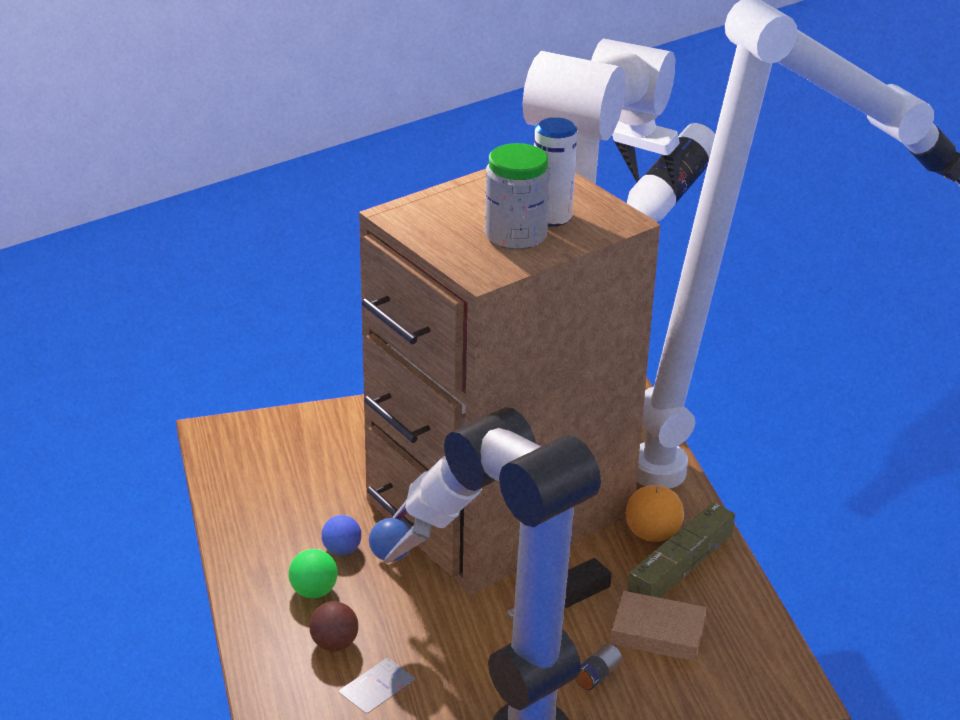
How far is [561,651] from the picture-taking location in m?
1.950

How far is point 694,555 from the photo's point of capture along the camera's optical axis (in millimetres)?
2307

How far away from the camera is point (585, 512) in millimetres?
2347

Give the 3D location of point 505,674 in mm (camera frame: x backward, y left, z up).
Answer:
(-1949, -30, -371)

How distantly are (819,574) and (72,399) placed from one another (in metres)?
1.698

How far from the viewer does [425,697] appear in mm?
2112

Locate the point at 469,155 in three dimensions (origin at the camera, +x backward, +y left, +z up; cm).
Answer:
(-477.0, 3.0, 59.0)

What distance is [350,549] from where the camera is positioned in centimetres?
231.0

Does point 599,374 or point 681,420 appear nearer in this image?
point 599,374

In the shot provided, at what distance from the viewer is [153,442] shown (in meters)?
3.626

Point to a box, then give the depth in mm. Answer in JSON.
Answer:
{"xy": [658, 625], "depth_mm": 2191}

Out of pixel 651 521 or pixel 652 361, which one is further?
pixel 652 361

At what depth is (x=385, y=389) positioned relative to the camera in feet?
7.365

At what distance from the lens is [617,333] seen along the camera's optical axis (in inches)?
86.61

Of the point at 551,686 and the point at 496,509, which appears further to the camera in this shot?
the point at 496,509

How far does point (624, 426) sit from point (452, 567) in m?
0.310

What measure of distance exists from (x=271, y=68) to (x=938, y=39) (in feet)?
7.660

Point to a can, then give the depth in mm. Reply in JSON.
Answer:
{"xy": [560, 165], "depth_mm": 2087}

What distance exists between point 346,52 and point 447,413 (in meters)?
2.732
